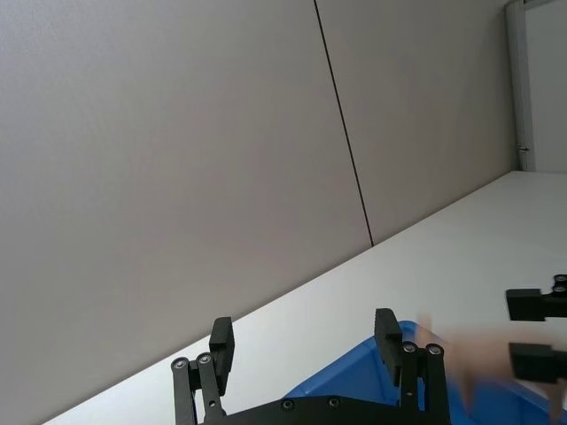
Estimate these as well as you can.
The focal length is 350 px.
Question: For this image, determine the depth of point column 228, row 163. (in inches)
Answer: 19.9 in

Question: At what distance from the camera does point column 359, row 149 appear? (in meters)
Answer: 0.605 m

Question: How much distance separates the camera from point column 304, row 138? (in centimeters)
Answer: 55.4 cm

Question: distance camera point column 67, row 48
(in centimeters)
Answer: 40.1 cm

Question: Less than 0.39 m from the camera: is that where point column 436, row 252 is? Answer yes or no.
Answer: no

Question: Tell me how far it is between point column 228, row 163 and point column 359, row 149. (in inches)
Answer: 9.3 in

